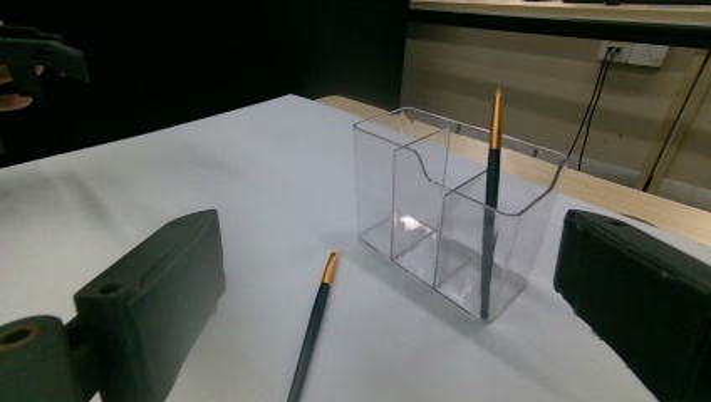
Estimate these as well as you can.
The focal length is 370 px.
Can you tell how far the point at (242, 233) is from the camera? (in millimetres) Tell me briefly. Maybe 318 mm.
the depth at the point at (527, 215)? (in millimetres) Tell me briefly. Approximately 191 mm.
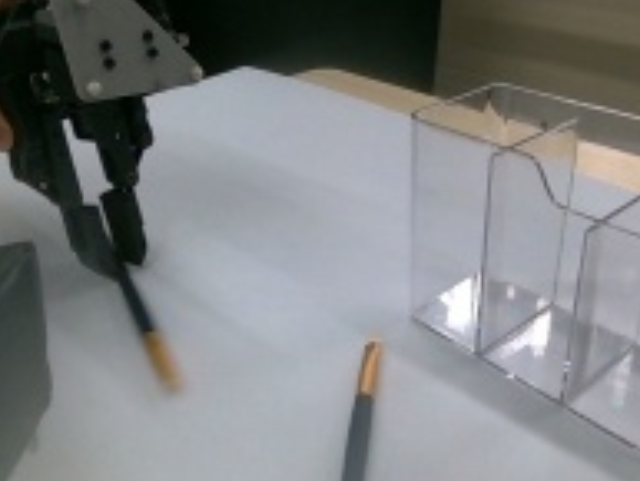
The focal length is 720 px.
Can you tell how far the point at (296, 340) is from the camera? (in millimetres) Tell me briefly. Maybe 327 mm.
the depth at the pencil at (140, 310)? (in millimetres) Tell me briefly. Approximately 346 mm.
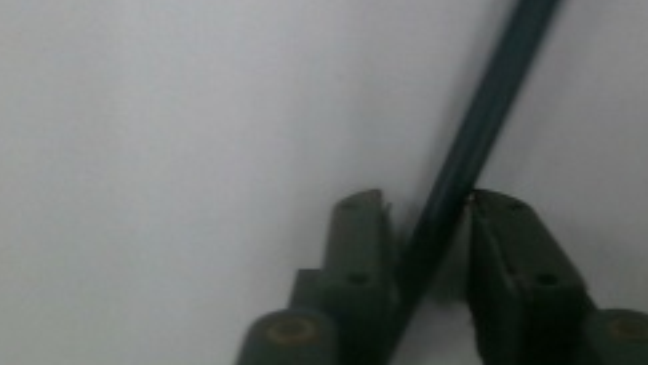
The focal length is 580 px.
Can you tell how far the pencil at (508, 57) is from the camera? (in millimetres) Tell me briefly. Maybe 103 mm.
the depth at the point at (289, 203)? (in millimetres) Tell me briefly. Approximately 110 mm.
